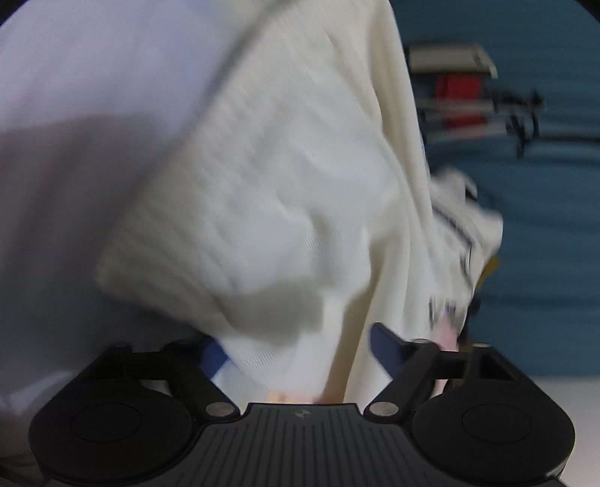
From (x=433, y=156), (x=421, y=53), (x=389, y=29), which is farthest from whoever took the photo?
(x=433, y=156)

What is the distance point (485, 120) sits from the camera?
989 mm

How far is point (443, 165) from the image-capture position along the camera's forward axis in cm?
134.9

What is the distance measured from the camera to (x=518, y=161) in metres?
1.103

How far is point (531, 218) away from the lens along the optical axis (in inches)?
46.51

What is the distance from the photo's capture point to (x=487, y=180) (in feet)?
4.101

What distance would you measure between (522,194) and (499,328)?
37.26 inches

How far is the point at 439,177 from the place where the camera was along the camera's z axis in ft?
3.677

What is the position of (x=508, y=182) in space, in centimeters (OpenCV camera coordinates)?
(111.8, -39.9, 118.5)

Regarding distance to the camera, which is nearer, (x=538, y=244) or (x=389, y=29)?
(x=389, y=29)

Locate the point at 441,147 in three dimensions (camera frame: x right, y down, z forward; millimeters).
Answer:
(754, -591, 1309)

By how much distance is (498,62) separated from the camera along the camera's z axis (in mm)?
907

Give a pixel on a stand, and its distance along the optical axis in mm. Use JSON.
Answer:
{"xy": [461, 97], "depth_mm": 1013}

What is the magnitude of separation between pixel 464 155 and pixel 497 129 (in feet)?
1.088

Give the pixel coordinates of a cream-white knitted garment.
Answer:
[284, 194]

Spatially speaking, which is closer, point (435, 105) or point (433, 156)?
point (435, 105)

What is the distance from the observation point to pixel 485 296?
153.3 cm

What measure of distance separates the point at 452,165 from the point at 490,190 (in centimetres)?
26.2

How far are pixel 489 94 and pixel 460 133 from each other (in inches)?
13.13
